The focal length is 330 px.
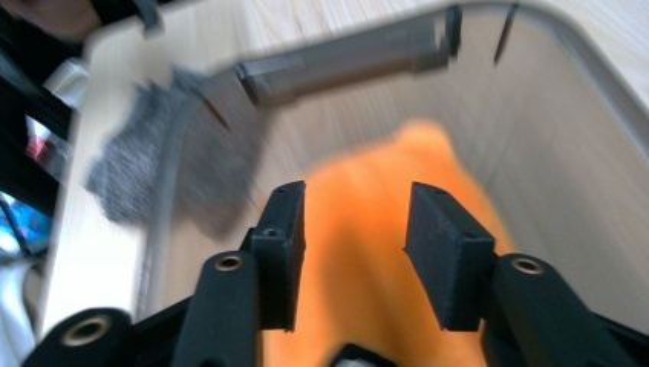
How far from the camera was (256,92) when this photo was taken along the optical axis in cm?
15.5

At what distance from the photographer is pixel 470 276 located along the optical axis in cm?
7.3

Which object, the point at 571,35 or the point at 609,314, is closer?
the point at 571,35

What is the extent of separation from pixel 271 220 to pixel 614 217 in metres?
0.230

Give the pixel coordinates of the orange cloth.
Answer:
(368, 314)

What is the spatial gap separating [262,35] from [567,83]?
0.942ft

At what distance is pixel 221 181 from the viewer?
0.850 ft

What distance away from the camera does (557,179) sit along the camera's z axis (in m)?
0.223

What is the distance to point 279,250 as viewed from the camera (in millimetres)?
72

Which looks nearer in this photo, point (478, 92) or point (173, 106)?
point (478, 92)

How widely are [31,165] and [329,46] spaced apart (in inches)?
19.21

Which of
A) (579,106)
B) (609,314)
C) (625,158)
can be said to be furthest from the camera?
(579,106)

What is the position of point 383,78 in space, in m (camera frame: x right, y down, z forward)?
(0.029, -0.051, 0.161)

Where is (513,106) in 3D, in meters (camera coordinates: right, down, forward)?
(0.146, -0.060, 0.255)

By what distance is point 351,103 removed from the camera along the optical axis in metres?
0.290

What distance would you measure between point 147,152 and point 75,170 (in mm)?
136

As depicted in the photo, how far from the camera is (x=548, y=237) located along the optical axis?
20.7 centimetres

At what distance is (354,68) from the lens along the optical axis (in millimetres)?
154
